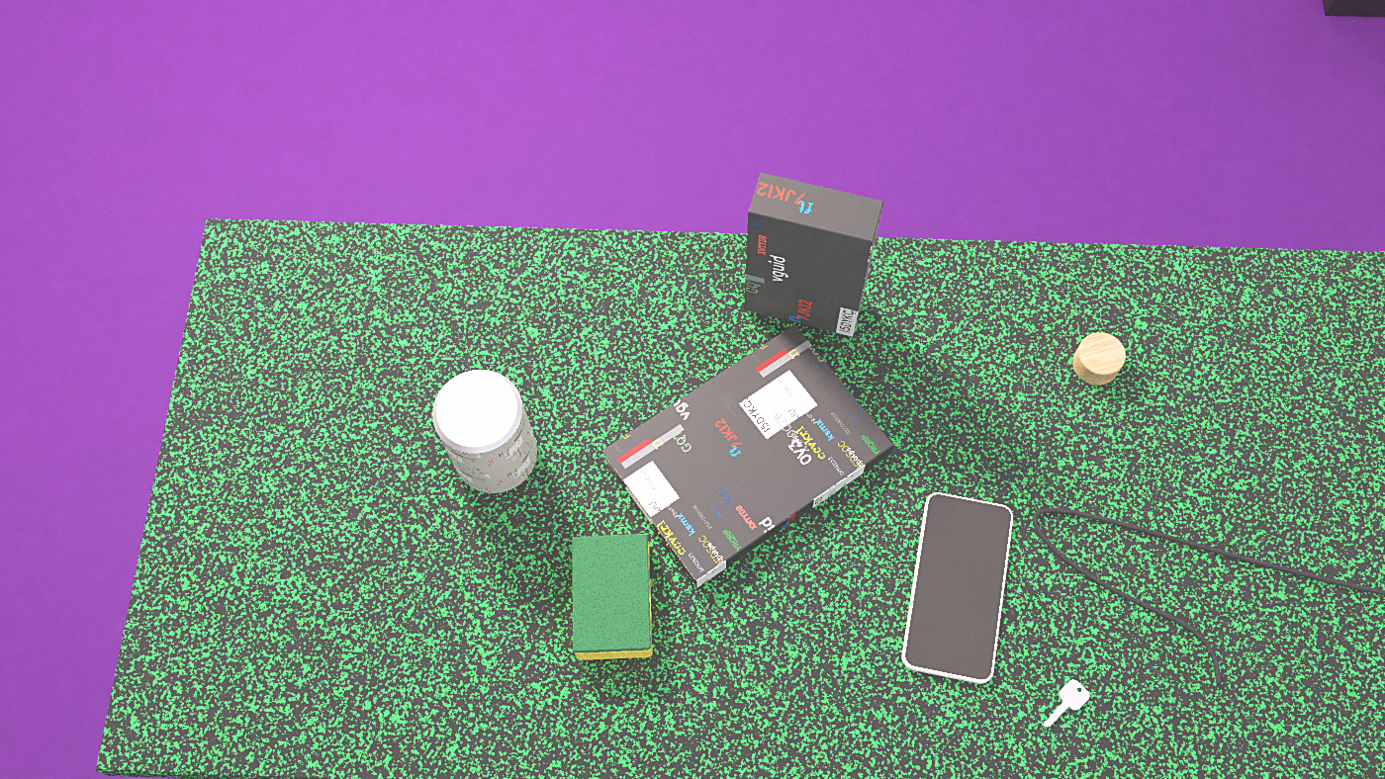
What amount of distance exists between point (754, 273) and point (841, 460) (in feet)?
0.590

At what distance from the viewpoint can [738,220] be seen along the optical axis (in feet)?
7.006

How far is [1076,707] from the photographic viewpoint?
45.01 inches

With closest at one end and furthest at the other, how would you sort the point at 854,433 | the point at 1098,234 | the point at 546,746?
the point at 546,746
the point at 854,433
the point at 1098,234

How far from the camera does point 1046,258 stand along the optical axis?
51.49 inches

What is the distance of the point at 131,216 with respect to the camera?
2155 millimetres

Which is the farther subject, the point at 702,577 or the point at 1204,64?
the point at 1204,64

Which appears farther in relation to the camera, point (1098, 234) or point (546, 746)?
point (1098, 234)

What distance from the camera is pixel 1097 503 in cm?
121.4

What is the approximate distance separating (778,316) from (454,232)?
320 millimetres

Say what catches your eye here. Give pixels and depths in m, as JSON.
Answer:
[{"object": "key", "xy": [1068, 700], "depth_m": 1.146}, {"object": "cylinder", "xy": [1099, 358], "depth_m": 1.240}]

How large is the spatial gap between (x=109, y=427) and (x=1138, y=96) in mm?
1649

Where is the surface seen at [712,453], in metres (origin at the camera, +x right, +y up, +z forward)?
(0.018, -0.056, 1.214)

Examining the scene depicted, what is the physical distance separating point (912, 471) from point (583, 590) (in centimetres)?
30.9

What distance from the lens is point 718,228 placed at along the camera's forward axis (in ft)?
6.990

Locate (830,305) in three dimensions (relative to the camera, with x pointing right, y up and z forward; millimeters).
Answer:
(122, 74, 1235)

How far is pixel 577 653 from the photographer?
1.143 m

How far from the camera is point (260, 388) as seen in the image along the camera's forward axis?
1.269 metres
